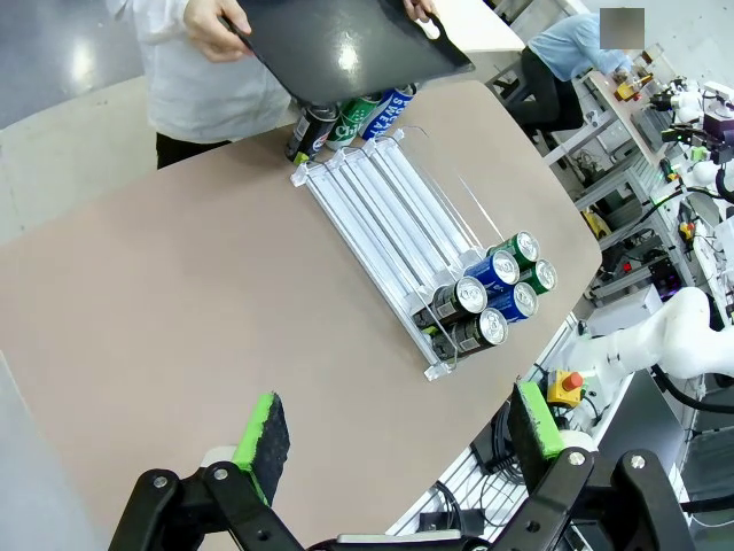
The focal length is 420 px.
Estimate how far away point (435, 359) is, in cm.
62.2
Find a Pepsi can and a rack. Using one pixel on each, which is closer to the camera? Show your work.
Pepsi can: pixel (498, 272), depth ≈ 55.6 cm
Rack: pixel (381, 195), depth ≈ 68.8 cm
Comparison: 55.6 < 68.8
Closer to the camera: Pepsi can
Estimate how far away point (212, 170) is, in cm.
56.8
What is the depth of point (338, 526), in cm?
47.4
